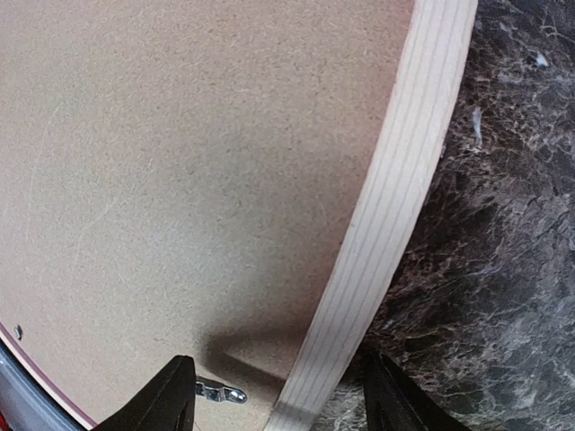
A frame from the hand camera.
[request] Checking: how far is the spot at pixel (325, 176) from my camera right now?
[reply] 7.9 cm.
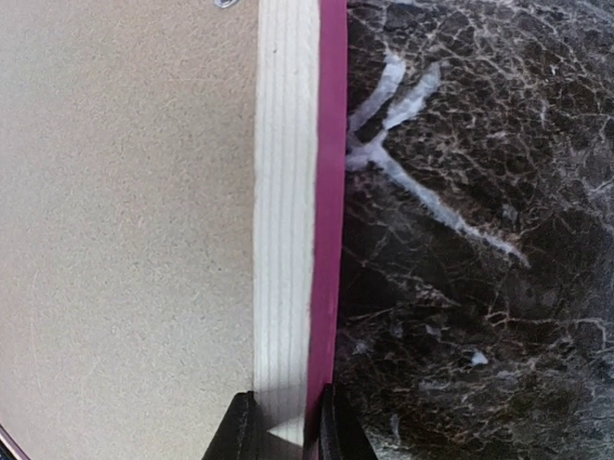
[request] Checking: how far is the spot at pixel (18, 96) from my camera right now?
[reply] 12.3 cm.
